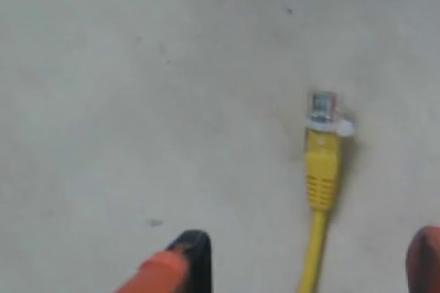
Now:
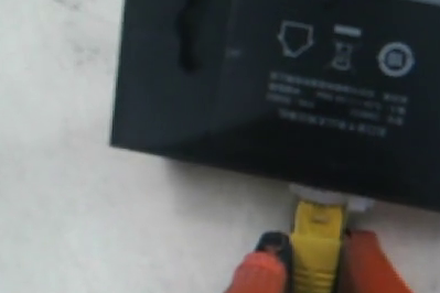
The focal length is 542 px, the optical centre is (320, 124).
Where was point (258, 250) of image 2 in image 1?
on the gripper
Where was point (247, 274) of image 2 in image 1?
on the gripper
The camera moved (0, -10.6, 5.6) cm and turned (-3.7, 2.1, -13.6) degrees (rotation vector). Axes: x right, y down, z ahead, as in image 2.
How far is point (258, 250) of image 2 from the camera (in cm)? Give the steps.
In image 1: it moves with the camera, so can't triangulate
Depth by eye ~ 10.5 cm
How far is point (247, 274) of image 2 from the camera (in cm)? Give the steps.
In image 1: it moves with the camera, so can't triangulate
Depth by eye ~ 9.4 cm
